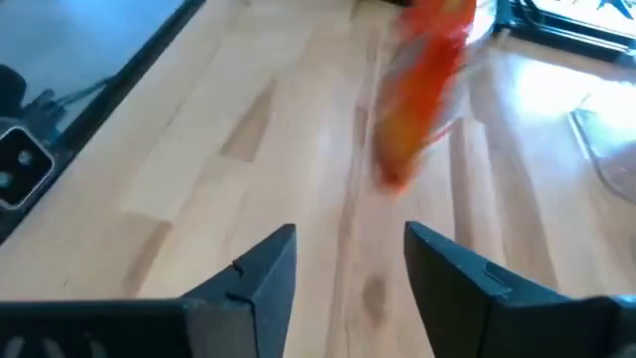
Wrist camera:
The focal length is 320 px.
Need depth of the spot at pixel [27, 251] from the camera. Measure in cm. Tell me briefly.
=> 20.8 cm from the camera.
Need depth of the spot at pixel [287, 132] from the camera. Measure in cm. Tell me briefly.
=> It's about 30.5 cm away.
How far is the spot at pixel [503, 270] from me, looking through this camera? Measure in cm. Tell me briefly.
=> Estimated at 6.9 cm.
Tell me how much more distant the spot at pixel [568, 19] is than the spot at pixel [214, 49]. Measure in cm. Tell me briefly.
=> The gap is 15.5 cm.
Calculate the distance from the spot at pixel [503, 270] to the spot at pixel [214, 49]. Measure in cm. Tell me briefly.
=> Roughly 36.6 cm in a straight line.
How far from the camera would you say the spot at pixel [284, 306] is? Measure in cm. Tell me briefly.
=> Approximately 8.2 cm.
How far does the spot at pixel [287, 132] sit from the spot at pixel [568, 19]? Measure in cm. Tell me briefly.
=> Estimated: 51.8 cm.
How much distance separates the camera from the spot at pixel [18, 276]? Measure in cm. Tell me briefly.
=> It's about 19.9 cm away.
